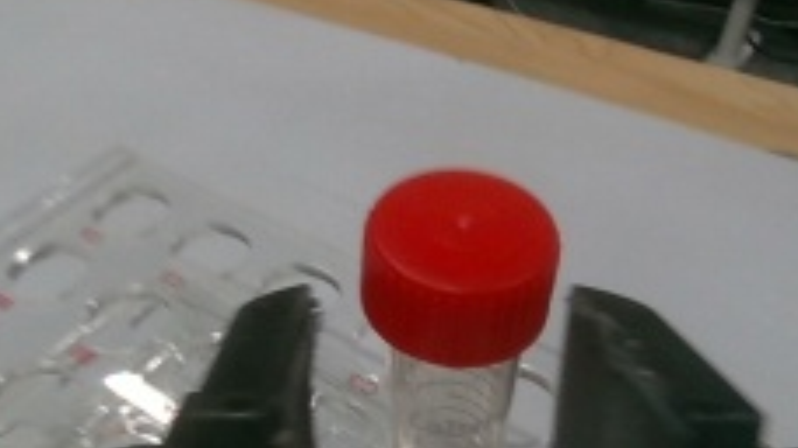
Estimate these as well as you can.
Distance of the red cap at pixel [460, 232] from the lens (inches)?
3.1
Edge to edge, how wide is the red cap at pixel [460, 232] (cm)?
1.9
